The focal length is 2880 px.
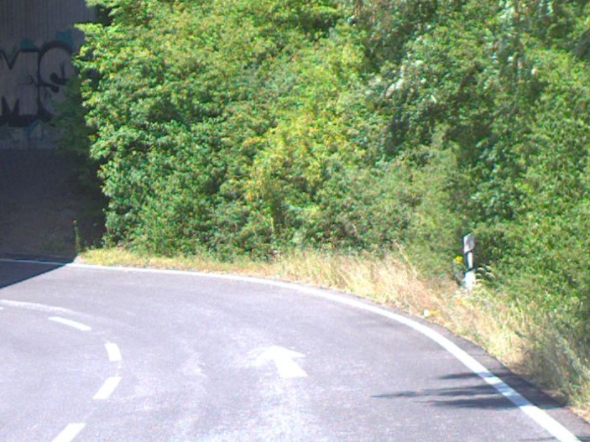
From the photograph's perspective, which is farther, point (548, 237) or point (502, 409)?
point (548, 237)

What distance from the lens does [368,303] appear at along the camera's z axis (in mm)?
37362

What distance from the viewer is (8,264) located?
50.9 m

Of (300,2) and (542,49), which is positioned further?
(300,2)

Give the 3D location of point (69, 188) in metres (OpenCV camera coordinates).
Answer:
(-4.38, -0.64, 55.80)

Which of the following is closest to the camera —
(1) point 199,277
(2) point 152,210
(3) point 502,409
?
(3) point 502,409

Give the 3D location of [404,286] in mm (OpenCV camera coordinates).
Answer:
(1471, 875, 38950)

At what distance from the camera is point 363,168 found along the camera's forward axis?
148ft

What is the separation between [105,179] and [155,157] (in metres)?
3.87

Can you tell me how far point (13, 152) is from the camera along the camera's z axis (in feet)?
192

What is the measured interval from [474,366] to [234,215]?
23001mm

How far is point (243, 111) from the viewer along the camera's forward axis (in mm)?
49008

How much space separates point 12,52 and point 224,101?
12.5 meters

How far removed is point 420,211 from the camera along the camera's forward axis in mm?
41892

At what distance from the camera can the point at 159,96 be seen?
169 ft

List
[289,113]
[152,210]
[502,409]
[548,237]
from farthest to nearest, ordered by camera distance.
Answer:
[152,210] → [289,113] → [548,237] → [502,409]

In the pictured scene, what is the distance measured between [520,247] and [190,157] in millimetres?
17346

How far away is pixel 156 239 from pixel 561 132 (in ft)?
77.4

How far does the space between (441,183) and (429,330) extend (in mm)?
9840

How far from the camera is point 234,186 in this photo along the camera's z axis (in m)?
49.3

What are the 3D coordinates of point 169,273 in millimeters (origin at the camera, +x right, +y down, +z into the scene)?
(-2003, 845, 46070)

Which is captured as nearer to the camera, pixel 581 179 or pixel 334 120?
pixel 581 179

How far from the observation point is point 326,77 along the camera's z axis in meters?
48.4
